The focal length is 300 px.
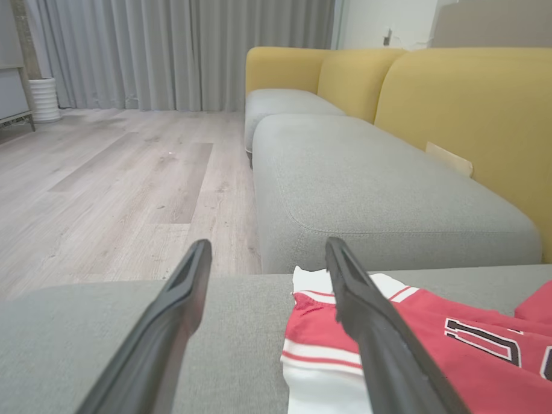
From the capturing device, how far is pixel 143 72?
3.166 meters

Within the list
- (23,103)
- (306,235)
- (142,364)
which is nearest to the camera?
(142,364)

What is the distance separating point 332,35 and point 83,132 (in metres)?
2.653

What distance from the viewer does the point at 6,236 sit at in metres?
1.000

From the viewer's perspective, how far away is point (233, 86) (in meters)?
3.355

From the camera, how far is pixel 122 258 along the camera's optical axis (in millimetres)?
940

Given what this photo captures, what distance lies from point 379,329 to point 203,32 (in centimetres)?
362.4

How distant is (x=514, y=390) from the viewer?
0.668 ft

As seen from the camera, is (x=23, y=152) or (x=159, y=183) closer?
(x=159, y=183)

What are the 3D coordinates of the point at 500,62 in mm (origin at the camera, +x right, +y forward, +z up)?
(612, 815, 394)

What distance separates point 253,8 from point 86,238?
2985mm

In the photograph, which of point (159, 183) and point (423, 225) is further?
point (159, 183)

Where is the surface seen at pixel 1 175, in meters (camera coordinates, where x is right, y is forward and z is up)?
(-1.463, 1.484, 0.170)

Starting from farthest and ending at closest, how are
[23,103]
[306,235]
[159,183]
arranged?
[23,103] > [159,183] > [306,235]

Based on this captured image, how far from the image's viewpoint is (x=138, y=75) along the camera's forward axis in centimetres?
316.6

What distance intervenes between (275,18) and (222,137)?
1.632 metres

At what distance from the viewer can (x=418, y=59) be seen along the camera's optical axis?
1211 millimetres

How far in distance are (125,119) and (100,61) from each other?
83.9 centimetres

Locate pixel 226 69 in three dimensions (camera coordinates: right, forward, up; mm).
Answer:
(-539, 3273, 1511)

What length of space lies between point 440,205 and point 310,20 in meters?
3.220

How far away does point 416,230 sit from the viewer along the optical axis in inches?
21.91

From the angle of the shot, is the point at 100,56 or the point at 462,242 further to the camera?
the point at 100,56

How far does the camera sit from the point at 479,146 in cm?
84.1
